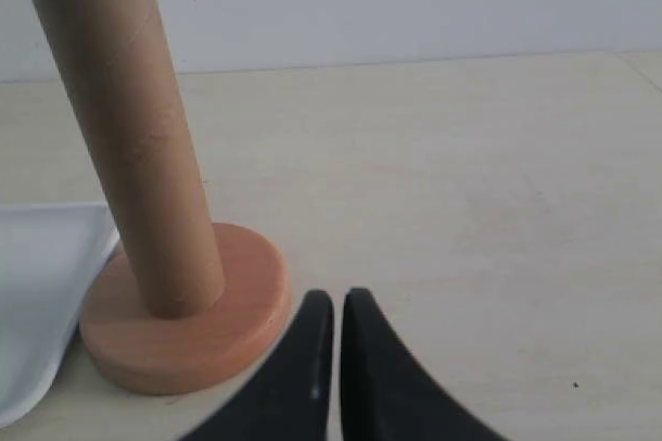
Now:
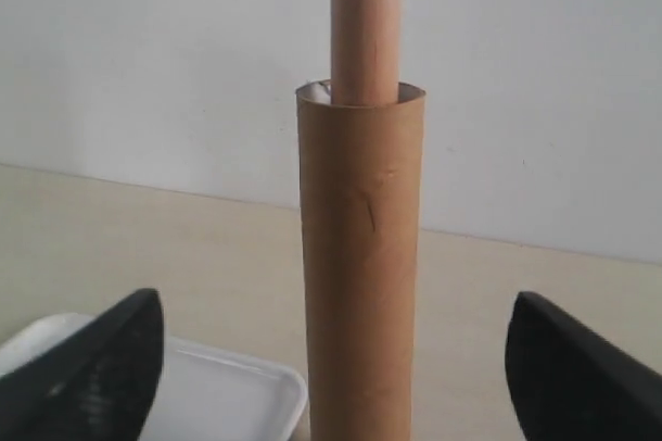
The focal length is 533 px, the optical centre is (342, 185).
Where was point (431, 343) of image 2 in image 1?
[240, 156]
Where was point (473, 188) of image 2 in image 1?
[261, 19]
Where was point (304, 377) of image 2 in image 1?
hidden
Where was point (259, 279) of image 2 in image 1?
[58, 143]
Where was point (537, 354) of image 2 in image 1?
on the gripper
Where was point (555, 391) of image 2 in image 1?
on the gripper
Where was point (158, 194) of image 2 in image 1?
out of view
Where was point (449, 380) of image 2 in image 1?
[259, 178]
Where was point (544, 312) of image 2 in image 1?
on the gripper
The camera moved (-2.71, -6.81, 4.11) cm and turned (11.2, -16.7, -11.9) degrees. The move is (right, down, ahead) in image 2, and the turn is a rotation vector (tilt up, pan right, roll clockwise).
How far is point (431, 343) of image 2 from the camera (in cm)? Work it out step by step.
In image 1: (240, 156)
Lens distortion: small
With the camera's turn undone = (240, 156) rotated by (-11.2, 16.7, 11.9) degrees = (393, 256)
Disparity in y = 256 - 343 = -87 px
Pixels from centre = 256 - 185 = 71 px
Depth = (focal length * move down - pixels from centre * move ahead) / disparity = (533 * (-6.81) - 71 * 4.11) / (-87) = (-3629.73 - 291.81) / (-87) = -3921.54 / (-87) = 45.1 cm
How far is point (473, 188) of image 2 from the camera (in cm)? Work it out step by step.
In image 1: (261, 19)
Lens distortion: small
With the camera's turn undone = (261, 19) rotated by (-11.2, 16.7, 11.9) degrees = (441, 131)
Disparity in y = 131 - 188 = -57 px
Pixels from centre = 131 - 185 = -54 px
Depth = (focal length * move down - pixels from centre * move ahead) / disparity = (533 * (-6.81) - (-54) * 4.11) / (-57) = (-3629.73 - (-221.94)) / (-57) = -3407.79 / (-57) = 59.8 cm
